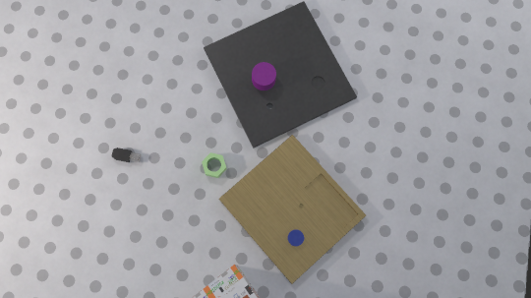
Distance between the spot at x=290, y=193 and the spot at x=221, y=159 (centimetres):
11.1 cm
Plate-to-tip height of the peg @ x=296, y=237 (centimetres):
0.8 cm
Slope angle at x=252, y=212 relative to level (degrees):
0°
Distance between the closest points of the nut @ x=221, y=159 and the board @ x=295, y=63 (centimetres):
4.6 cm
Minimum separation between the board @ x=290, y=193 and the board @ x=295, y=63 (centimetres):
0.9 cm
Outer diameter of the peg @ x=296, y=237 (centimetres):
2.3 cm
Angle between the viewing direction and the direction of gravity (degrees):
11°
